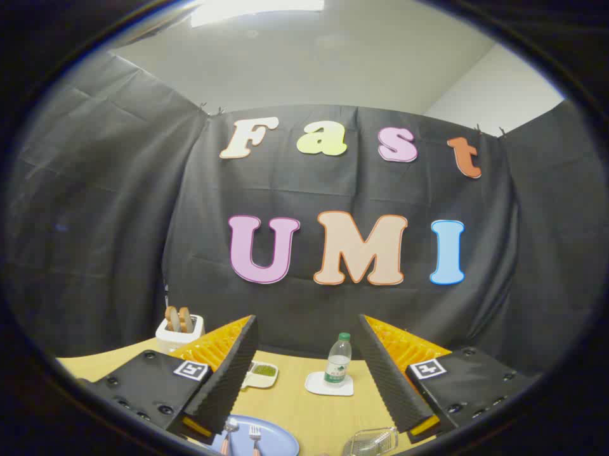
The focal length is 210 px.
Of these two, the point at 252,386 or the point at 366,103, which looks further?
the point at 366,103

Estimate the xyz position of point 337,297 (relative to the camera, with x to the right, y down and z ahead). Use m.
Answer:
(0.124, 0.301, 0.738)

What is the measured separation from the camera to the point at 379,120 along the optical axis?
93.8 cm

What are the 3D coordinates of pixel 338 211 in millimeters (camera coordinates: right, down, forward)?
(137, -79, 835)

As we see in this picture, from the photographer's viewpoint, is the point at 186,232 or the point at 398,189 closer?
the point at 398,189

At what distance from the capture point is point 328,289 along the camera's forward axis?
29.60 inches

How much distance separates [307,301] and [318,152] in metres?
0.77

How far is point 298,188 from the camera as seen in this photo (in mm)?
899

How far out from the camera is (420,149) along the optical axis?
83.6 centimetres

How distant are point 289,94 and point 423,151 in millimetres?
1853

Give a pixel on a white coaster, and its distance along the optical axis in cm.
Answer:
[330,384], 41.8 cm

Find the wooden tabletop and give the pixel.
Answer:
(309, 408)

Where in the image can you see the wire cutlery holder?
(372, 442)

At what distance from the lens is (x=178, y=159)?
103.7 centimetres

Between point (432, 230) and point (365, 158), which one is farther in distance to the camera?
point (365, 158)

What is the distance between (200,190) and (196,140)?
0.53 m

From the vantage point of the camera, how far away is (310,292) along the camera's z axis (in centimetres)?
76.0

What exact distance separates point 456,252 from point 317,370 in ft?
2.44

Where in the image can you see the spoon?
(229, 427)

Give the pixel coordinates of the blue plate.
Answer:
(277,442)

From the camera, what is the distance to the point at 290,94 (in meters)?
1.90

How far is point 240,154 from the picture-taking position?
105.0 cm
